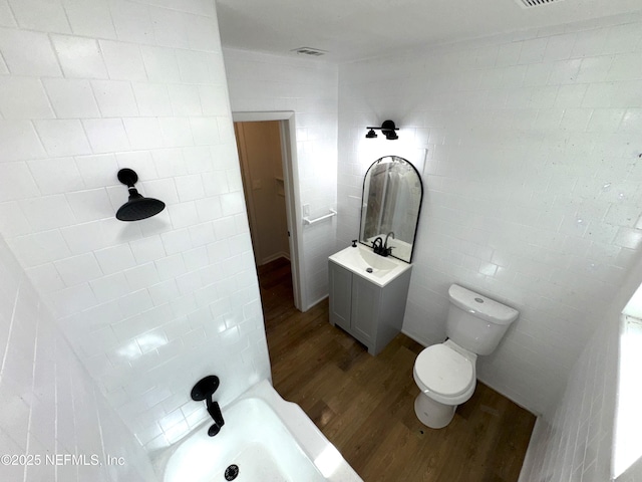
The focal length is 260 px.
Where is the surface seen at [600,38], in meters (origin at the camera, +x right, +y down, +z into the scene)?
(1.25, -0.91, 1.18)

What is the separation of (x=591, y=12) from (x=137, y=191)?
79.4 inches

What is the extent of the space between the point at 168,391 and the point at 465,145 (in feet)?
7.54

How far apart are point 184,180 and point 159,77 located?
15.4 inches

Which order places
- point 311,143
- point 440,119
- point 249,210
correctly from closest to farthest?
1. point 440,119
2. point 311,143
3. point 249,210

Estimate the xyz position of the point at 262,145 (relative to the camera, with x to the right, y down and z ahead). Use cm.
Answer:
(-71, -116, 317)

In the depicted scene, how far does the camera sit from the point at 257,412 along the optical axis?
177 centimetres

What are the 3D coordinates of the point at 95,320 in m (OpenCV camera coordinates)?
(-0.96, 0.34, 1.12)

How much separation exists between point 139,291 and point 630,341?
6.74ft

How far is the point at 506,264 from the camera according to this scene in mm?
1726

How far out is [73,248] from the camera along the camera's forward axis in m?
1.01

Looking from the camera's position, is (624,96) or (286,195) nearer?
(624,96)

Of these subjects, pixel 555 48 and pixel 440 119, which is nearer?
pixel 555 48

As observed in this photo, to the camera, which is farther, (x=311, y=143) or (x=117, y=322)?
(x=311, y=143)

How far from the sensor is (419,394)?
6.45 feet

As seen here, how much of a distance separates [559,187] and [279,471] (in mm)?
2334

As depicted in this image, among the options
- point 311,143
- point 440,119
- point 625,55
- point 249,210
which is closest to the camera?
point 625,55

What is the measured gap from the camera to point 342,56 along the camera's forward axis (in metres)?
1.92

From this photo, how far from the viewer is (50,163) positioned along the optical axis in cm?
90

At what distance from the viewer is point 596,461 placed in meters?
0.81

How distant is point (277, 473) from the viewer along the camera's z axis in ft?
5.36

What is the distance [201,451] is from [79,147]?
5.83 ft

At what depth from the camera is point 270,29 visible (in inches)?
53.7
